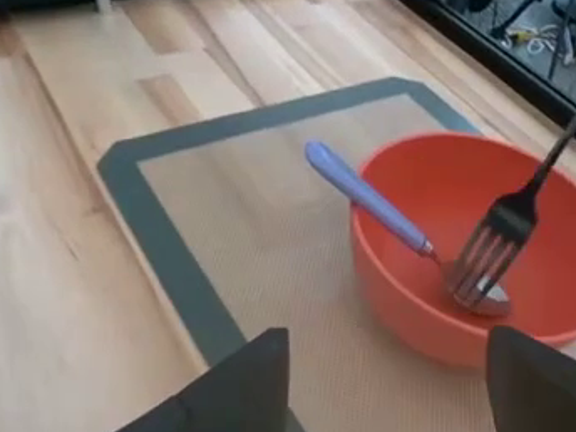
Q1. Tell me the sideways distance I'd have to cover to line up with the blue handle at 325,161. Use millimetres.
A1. My estimate is 19 millimetres to the left.

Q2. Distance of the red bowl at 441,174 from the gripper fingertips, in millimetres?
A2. Close to 252 millimetres.

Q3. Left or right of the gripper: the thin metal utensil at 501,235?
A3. Going by the photo, right.

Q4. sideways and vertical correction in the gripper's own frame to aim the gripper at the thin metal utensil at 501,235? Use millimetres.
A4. Move 72 millimetres to the right and 34 millimetres down.

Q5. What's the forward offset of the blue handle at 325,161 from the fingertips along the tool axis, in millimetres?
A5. 168 millimetres in the pointing direction.

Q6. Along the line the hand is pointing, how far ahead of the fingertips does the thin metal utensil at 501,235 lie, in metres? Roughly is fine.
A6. That'd be 0.18 metres.

